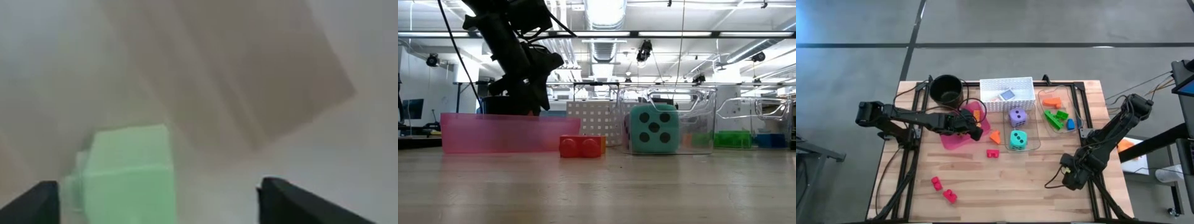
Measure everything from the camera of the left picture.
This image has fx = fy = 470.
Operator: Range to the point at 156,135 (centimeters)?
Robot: 12.5 centimeters.
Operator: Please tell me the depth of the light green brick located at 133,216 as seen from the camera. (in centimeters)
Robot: 10.5 centimeters.
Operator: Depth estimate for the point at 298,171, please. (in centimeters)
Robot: 13.9 centimeters.
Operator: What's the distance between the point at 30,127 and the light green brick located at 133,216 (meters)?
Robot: 0.045 meters.
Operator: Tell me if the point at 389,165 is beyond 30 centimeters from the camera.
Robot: No.
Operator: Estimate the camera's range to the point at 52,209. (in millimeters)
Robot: 92 millimeters.
